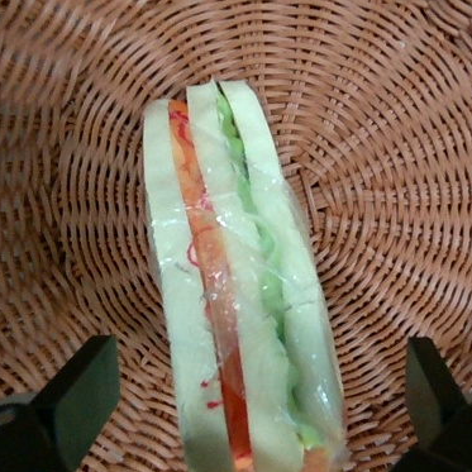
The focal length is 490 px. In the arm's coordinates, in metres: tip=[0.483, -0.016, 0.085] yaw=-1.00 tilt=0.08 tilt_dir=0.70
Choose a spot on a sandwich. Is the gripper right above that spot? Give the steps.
Sandwich: pixel (252, 351)
Going straight down, the gripper lands at: (265, 344)
Error right in the image ≈ -0.002 m
Error up in the image ≈ 0.007 m
Image right, in the arm's axes = (cos(yaw), sin(yaw)) = (cos(-1.00), sin(-1.00)) = (0.540, -0.841)
Image up, in the arm's axes = (-sin(yaw), cos(yaw)) = (0.841, 0.540)
Move = error right * image right + error up * image up = -0.002 * (0.540, -0.841) + 0.007 * (0.841, 0.540) = (0.005, 0.005) m
Target = tip + move = (0.483, -0.016) + (0.005, 0.005) = (0.488, -0.011) m
Distance to move = sqrt(0.005^2 + 0.005^2) = 0.007 m
Lined up (within 0.02 m)? 0.007 < 0.02, so yes
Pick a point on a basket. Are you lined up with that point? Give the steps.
Basket: pixel (438, 63)
Going straight down, the gripper lands at: (265, 344)
Error right in the image ≈ 0.075 m
Error up in the image ≈ 0.102 m
Image right, in the arm's axes = (cos(yaw), sin(yaw)) = (cos(-1.00), sin(-1.00)) = (0.540, -0.841)
Image up, in the arm's axes = (-sin(yaw), cos(yaw)) = (0.841, 0.540)
Move = error right * image right + error up * image up = 0.075 * (0.540, -0.841) + 0.102 * (0.841, 0.540) = (0.126, -0.008) m
Target = tip + move = (0.483, -0.016) + (0.126, -0.008) = (0.609, -0.024) m
Distance to move = sqrt(0.126^2 + (-0.008)^2) = 0.126 m
Lined up (within 0.02 m)? 0.126 >= 0.02, so no
